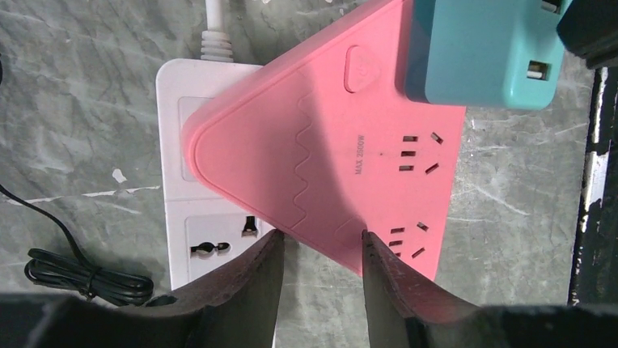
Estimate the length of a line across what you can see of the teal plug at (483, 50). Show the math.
Actual size ≈ 4.8 cm
Endpoints: (409, 47), (562, 55)
Apparent size = √((562 − 409)² + (55 − 47)²) = 153 px
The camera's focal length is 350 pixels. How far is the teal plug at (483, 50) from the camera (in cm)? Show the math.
Distance from the camera = focal length × actual size ÷ apparent size = 350 × 4.8 ÷ 153 = 11.0 cm
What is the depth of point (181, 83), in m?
0.131
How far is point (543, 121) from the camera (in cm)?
18.6
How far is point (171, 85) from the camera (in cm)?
13.0
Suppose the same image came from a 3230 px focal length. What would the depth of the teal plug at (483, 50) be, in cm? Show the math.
Distance from the camera = focal length × actual size ÷ apparent size = 3230 × 4.8 ÷ 153 = 101.3 cm
